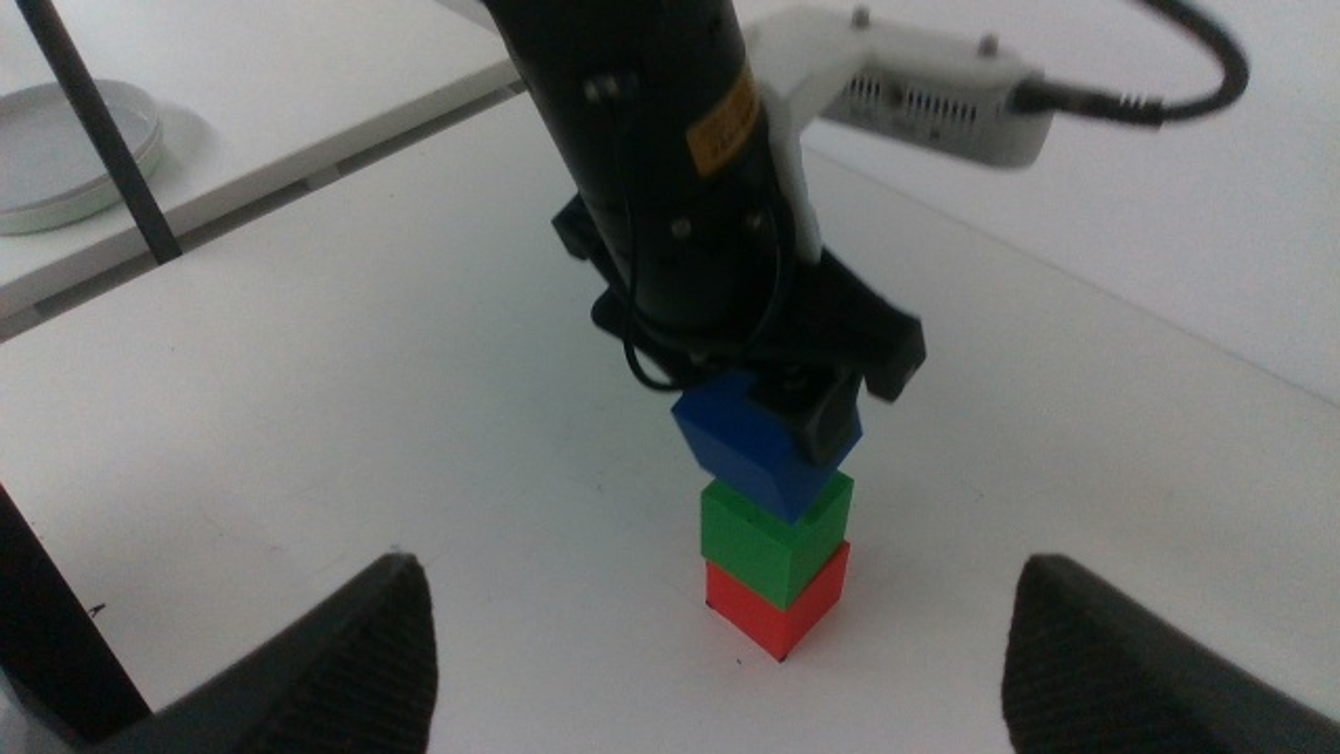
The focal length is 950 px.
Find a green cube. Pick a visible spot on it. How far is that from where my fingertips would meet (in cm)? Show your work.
Where the fingertips would meet: pixel (723, 627), depth ≈ 11.9 cm
Green cube: pixel (769, 553), depth ≈ 41.1 cm
Ahead = object depth − fingertip depth = 41.1 − 11.9 = 29.2 cm
Right of the fingertips ≈ 3.6 cm
Down from the fingertips ≈ 4.6 cm
Distance = √(ahead² + right² + down²) = √(29.2² + 3.6² + 4.6²) = 29.8 cm
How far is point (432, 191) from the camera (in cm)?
74.0
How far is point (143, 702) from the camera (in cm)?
47.0
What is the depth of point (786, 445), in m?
0.342
